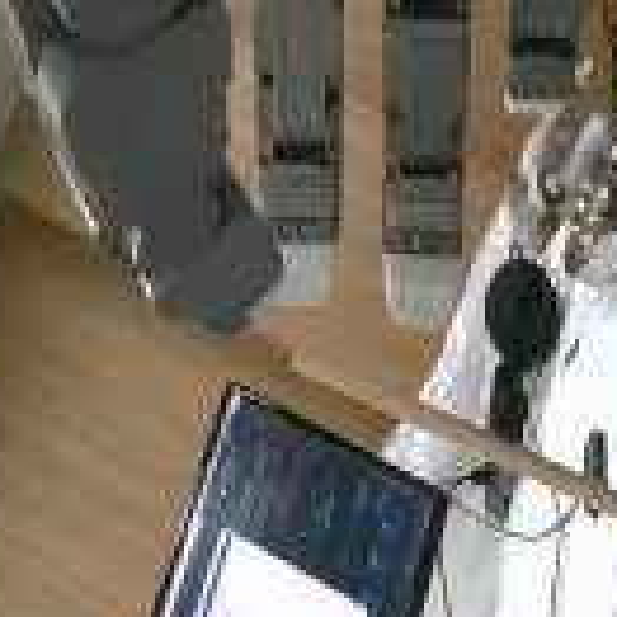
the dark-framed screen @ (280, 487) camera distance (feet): 2.9
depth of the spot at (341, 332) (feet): 8.1
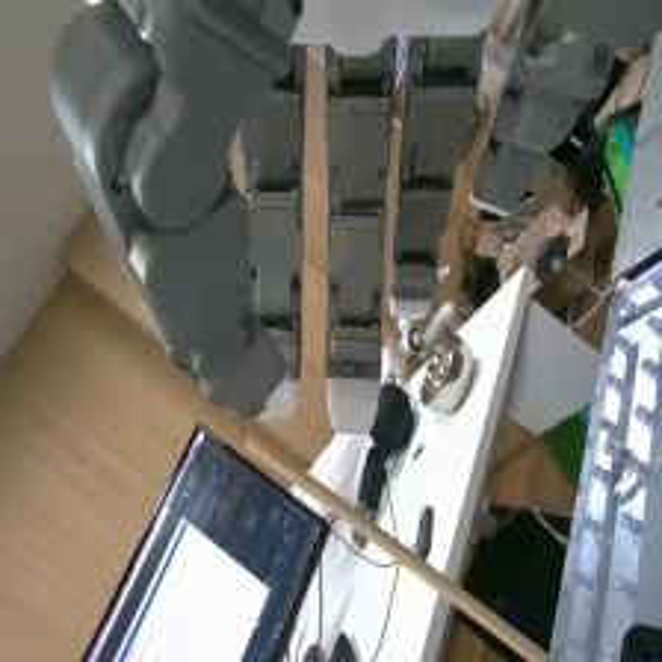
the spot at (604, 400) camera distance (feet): 0.9
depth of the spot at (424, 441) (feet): 2.5
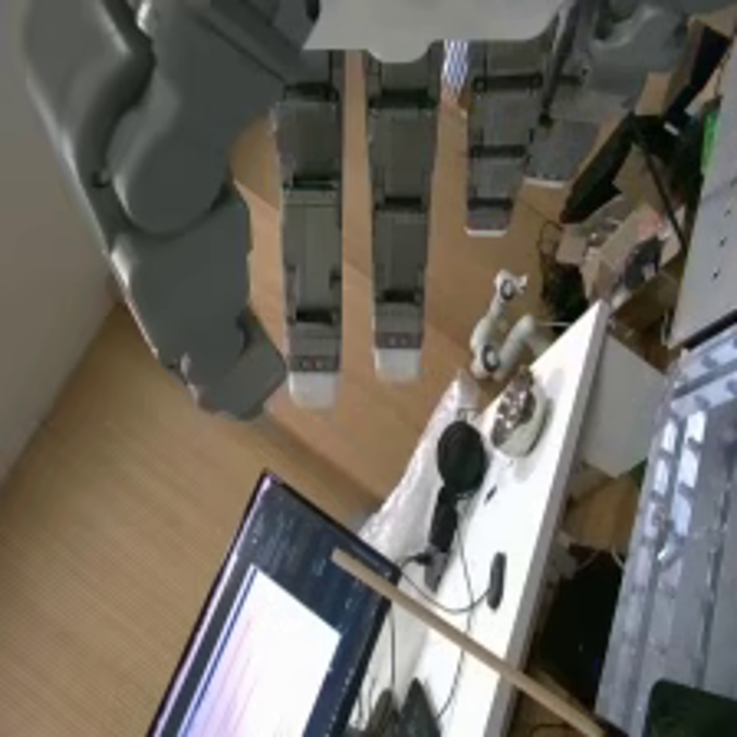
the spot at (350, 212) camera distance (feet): 10.7
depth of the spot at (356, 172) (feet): 11.0
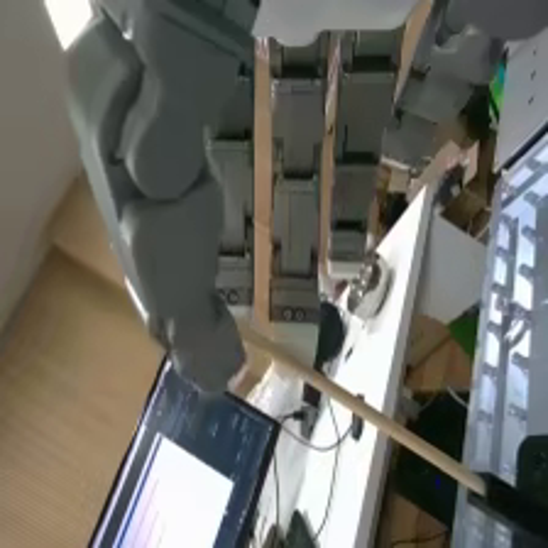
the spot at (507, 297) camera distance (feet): 0.8
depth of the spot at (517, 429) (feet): 0.6
